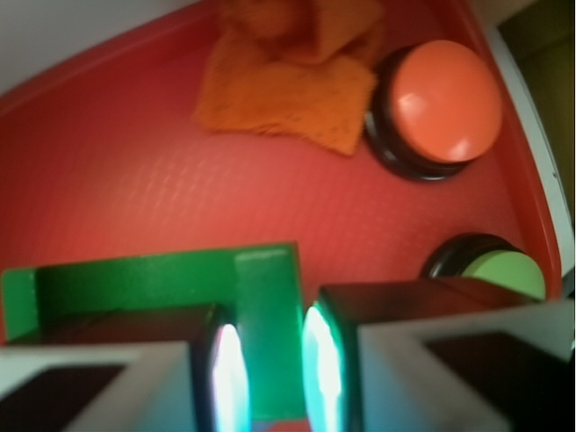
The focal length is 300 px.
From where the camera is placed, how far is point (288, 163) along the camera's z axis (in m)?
0.18

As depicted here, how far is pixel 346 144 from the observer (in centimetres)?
18.1

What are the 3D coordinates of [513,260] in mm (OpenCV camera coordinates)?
(147, 25, 172)

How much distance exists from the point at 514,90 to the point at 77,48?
0.990 ft

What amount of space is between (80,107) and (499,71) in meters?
0.27

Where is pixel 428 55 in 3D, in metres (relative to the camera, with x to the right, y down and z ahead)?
(0.086, -0.092, 0.158)

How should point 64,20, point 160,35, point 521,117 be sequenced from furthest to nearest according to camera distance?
point 521,117 → point 160,35 → point 64,20

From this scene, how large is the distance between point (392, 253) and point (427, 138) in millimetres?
76

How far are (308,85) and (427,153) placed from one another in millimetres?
79

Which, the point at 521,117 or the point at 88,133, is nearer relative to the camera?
the point at 88,133

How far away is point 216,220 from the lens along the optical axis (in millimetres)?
182

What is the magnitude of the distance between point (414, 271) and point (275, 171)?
0.12 m

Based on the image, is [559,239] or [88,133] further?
[559,239]

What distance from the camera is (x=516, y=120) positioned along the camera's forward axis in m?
0.19

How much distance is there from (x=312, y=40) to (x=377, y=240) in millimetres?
125

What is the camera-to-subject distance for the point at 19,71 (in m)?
0.15

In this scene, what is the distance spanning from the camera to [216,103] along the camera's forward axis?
17.0 cm

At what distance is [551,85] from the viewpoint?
20.6 centimetres

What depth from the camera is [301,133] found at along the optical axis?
0.18m

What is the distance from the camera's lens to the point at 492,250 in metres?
0.18

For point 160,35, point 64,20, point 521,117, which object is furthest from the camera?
point 521,117

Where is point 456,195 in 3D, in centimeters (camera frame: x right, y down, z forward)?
(12.6, -1.7, 19.9)
